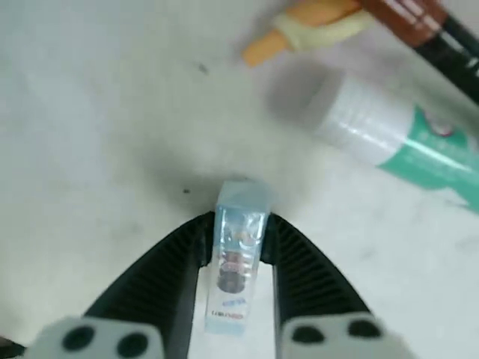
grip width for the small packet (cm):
1.6
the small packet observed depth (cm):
10.7
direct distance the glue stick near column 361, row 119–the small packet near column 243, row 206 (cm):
4.4
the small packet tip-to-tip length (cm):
5.8
